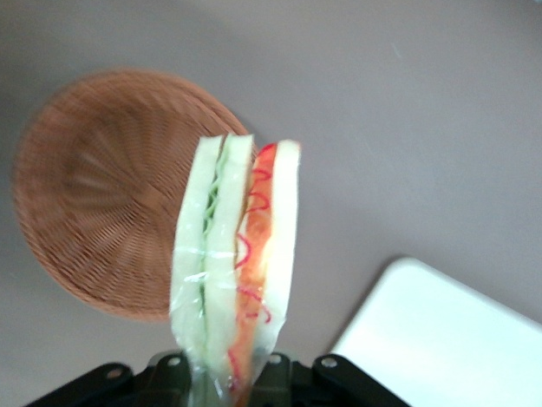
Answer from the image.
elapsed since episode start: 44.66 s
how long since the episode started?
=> 44.66 s
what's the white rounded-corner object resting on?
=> It's resting on the grey surface.
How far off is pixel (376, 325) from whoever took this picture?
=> Estimated at 19.0 in.
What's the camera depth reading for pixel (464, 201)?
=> Estimated at 17.7 in.
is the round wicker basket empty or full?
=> The basket looks empty.
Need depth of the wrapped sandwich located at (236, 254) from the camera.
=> Depth: 4.8 in.
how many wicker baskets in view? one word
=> One
